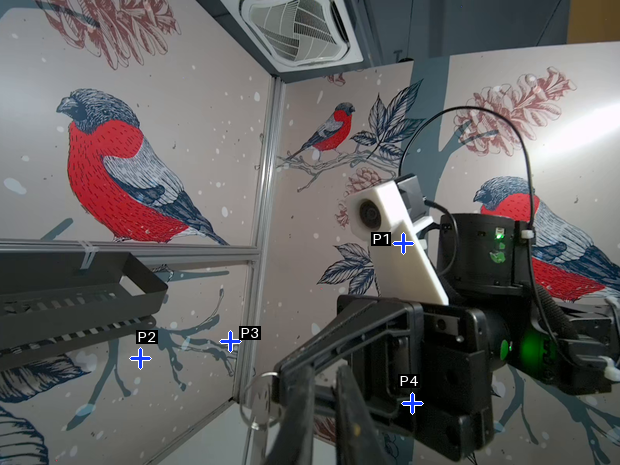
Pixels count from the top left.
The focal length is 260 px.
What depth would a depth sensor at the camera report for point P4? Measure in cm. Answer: 14.2 centimetres.
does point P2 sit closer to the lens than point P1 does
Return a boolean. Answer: False
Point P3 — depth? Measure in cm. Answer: 80.3 centimetres.
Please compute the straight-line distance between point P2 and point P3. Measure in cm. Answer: 26.7 centimetres.
